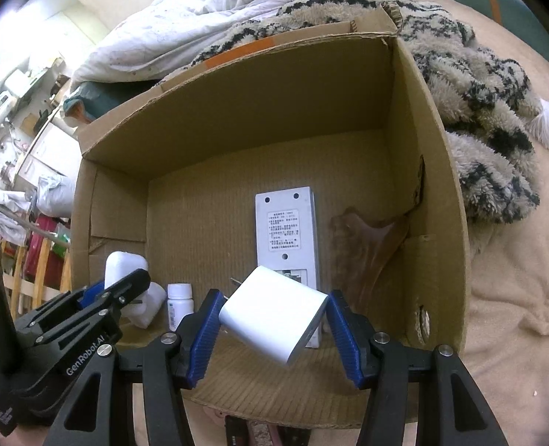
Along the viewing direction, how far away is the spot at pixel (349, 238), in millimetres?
164 mm

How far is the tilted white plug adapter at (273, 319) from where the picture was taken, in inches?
3.8 in

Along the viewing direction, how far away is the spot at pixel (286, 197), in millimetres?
172 mm

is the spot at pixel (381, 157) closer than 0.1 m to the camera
No

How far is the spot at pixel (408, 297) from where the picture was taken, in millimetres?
135 mm

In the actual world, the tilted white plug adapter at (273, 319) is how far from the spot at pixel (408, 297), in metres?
0.104 m

